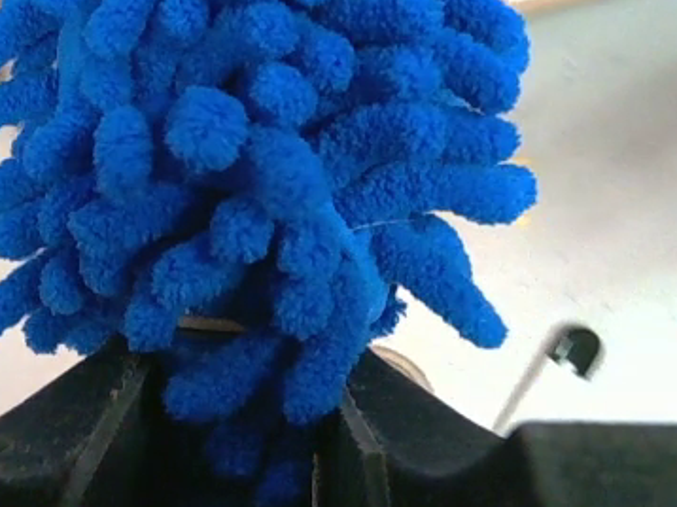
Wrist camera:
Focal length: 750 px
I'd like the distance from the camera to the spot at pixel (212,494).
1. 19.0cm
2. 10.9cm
2.
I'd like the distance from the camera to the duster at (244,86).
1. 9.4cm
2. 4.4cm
1.
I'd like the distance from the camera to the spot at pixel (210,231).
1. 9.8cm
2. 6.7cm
1.
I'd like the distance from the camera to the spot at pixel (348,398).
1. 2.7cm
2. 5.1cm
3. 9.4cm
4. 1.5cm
3.
